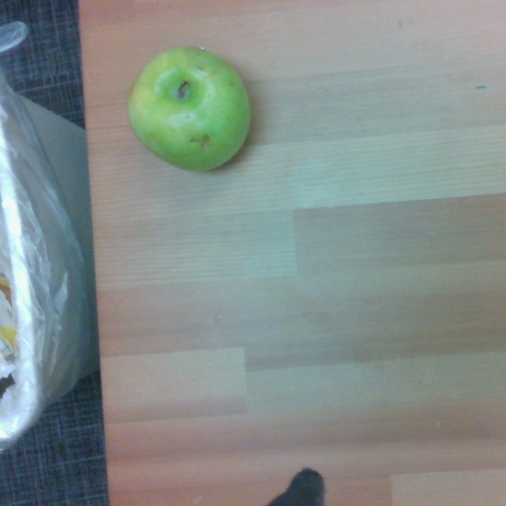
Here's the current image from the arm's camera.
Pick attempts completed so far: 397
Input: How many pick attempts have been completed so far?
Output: So far, 397 pick attempts have been completed.
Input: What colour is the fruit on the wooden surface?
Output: Light green
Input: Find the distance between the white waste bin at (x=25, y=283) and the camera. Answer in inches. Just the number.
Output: 20.7
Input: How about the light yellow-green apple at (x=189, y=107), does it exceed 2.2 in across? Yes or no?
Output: yes
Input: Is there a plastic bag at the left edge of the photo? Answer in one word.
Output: Yes
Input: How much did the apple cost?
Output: The photo can't show what the apple cost.
